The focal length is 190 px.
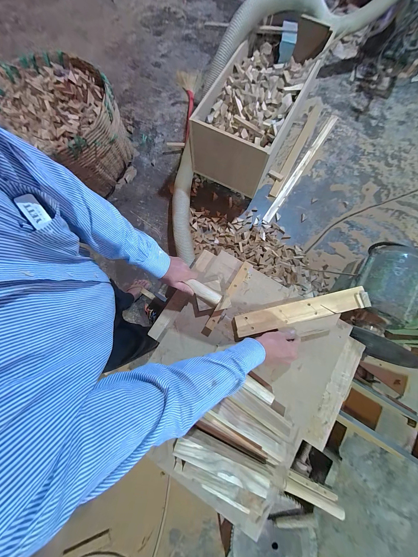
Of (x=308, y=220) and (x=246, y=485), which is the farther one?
(x=308, y=220)

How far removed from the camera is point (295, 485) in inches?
32.00

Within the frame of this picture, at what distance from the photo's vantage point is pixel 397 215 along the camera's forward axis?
1.749 meters

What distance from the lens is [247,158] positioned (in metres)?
1.291

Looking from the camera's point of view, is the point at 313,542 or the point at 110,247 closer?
the point at 110,247

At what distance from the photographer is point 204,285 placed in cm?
61.0

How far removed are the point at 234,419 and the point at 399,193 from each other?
8.002 feet

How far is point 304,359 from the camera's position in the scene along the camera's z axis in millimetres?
593

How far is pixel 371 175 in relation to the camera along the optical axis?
6.052ft

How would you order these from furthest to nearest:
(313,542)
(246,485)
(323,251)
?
(323,251), (313,542), (246,485)

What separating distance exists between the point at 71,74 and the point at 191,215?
114.6 cm

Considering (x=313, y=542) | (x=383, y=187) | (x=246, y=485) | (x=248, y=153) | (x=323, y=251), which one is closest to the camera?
(x=246, y=485)

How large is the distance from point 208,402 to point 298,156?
219.3 centimetres

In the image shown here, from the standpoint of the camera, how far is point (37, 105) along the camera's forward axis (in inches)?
49.01

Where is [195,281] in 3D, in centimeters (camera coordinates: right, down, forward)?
(-4.2, 1.0, 60.6)

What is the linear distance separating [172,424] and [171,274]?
0.360m

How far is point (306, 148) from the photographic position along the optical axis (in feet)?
6.136

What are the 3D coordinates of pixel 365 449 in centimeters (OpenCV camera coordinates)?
(108.5, 118.5, 134.0)

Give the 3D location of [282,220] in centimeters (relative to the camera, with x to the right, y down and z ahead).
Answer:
(61.7, -48.7, 163.6)

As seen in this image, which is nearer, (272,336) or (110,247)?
(110,247)

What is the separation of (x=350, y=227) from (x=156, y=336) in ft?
6.046

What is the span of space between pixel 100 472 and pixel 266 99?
1960 millimetres

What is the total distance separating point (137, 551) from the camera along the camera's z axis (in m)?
1.148
